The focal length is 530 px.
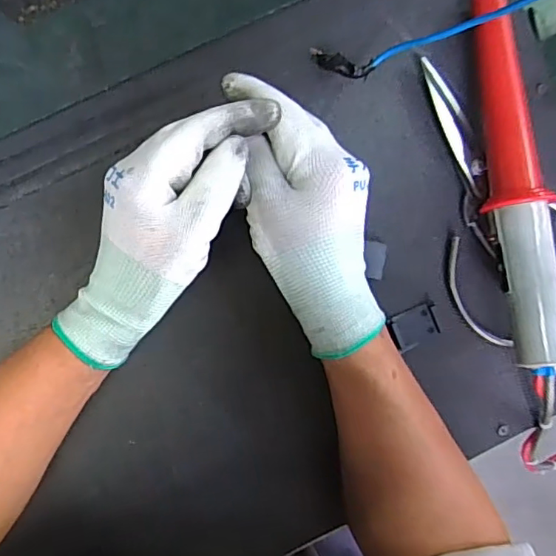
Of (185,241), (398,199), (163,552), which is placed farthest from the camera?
(398,199)

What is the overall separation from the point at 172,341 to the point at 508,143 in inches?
10.22

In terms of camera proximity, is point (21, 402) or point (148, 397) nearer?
point (21, 402)

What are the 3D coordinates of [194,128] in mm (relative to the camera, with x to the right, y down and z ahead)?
(-46, -79, 282)

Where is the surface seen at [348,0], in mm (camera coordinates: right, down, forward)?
(45, -197, 397)

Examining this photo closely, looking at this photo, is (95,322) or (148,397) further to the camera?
(148,397)

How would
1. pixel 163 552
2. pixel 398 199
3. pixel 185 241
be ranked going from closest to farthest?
pixel 185 241, pixel 163 552, pixel 398 199

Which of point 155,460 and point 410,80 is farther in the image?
point 410,80

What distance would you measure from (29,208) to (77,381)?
4.90 inches

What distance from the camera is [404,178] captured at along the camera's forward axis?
401 millimetres

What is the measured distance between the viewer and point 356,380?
33.6 cm

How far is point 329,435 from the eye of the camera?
37.4 cm

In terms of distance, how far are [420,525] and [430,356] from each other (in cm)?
11.7

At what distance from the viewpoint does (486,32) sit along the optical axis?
1.295ft

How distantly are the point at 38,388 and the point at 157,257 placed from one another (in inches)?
4.08

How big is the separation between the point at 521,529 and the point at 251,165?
140.6cm

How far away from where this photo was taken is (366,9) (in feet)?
1.31

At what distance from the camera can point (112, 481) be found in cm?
34.8

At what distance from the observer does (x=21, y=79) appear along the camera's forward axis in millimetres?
340

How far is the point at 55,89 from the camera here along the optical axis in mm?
343

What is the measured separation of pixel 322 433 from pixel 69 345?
0.18m

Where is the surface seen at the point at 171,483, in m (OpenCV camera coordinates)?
(-0.075, 0.140, 0.356)

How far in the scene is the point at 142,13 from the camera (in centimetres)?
36.0
